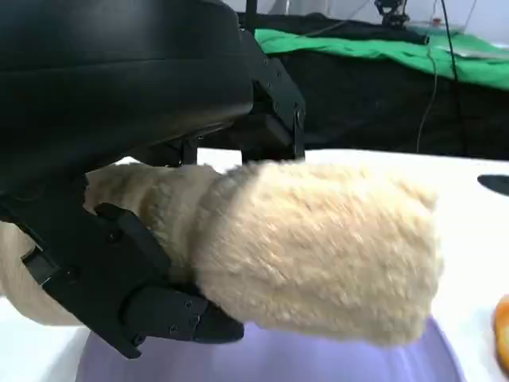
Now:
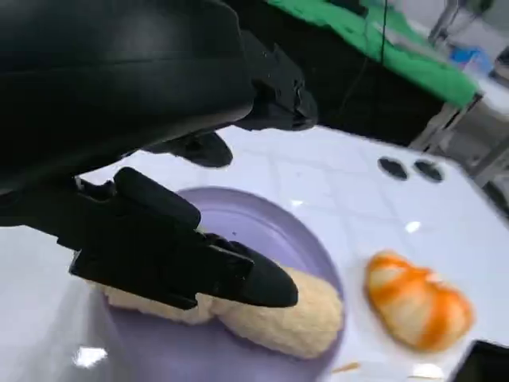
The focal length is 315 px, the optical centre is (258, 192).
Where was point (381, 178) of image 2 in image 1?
[487, 197]
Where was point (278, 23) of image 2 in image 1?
[329, 66]
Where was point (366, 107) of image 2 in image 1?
[448, 132]
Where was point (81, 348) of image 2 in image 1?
out of view
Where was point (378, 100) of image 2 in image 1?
[462, 121]
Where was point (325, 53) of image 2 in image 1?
[386, 84]
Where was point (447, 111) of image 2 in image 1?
out of view
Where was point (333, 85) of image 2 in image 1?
[403, 115]
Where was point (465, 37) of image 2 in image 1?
out of view
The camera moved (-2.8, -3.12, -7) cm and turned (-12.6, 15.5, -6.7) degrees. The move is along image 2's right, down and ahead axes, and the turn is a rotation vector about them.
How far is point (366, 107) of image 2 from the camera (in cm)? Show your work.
Match in image 1: (448, 132)
Lens distortion: small
With the camera's turn undone = (448, 132) rotated by (12.6, -15.5, 6.7) degrees = (362, 85)
Shift in y = 85 - 107 = -22 px
Pixels from centre = 85 - 192 = -107 px
Depth = (focal length * move down - pixels from centre * move ahead) / shift = (315 * (-3.12) - (-107) * (-7)) / (-22) = (-982.8 - 749) / (-22) = -1731.8 / (-22) = 78.7 cm
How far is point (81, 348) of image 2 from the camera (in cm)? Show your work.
Match in image 1: out of view, so can't triangulate
Depth by eye: about 20.8 cm
